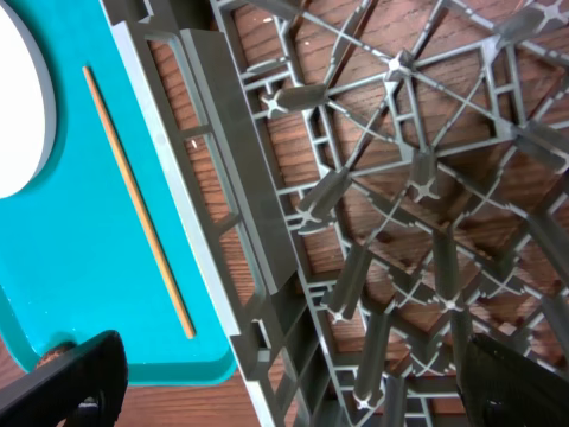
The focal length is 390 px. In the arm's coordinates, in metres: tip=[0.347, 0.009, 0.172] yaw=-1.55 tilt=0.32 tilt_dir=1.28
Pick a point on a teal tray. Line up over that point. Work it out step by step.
Teal tray: at (51, 242)
Spot straight below the gripper: (370, 186)
Error right in the picture ≈ -0.304 m
Error up in the picture ≈ -0.086 m
Picture right, in the arm's axes = (cos(yaw), sin(yaw)) = (cos(-1.55), sin(-1.55)) = (0.021, -1.000)
Picture up, in the arm's axes = (-sin(yaw), cos(yaw)) = (1.000, 0.021)
Move = error right × picture right + error up × picture up = -0.304 × (0.021, -1.000) + (-0.086) × (1.000, 0.021) = (-0.092, 0.302) m
Goal = tip + move = (0.347, 0.009) + (-0.092, 0.302) = (0.255, 0.311) m
Length of the move = √((-0.092)² + 0.302²) = 0.316 m
Lined up already (within 0.02 m)? 0.316 ≥ 0.02, so no
